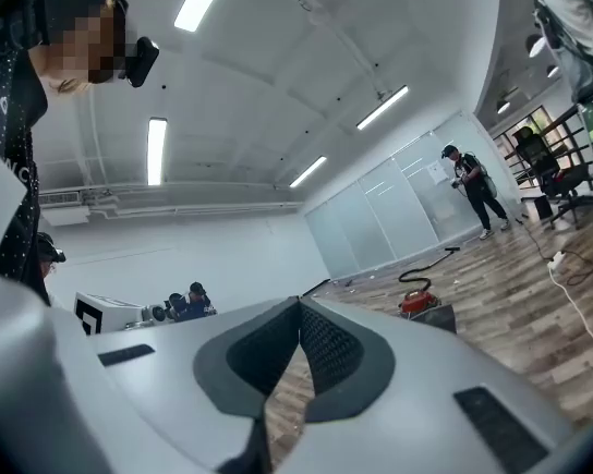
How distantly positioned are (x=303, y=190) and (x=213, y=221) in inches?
124.95

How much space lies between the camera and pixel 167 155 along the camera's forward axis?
2679 millimetres

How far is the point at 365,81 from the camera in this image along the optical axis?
250.8 cm

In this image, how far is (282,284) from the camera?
14.747 ft

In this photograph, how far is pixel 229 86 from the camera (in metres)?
1.969

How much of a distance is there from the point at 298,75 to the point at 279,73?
1.185ft

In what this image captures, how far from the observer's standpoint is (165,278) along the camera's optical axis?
9.362ft

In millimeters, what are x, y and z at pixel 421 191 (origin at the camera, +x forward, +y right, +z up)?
(3202, 2925, 1024)

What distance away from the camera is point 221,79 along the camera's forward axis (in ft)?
5.859

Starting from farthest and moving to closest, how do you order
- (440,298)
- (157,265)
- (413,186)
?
(413,186) → (157,265) → (440,298)

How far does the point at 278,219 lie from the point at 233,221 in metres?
1.465

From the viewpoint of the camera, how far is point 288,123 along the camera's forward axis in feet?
10.645

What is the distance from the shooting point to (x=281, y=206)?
5.001m

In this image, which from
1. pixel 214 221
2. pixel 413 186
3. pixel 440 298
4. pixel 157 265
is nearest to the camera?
pixel 440 298

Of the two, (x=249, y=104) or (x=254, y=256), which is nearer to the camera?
(x=249, y=104)

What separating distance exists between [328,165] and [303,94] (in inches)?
94.37

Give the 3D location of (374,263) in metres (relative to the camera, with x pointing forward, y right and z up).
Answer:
(4.354, 2.178, -0.757)

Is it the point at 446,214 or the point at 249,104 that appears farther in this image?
the point at 446,214

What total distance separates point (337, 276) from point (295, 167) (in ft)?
12.257

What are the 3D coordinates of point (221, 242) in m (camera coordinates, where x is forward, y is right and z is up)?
(3.895, -1.854, -0.153)

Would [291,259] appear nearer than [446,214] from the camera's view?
No

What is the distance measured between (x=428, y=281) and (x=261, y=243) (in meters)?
3.898

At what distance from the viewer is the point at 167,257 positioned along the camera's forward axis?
3.008 metres
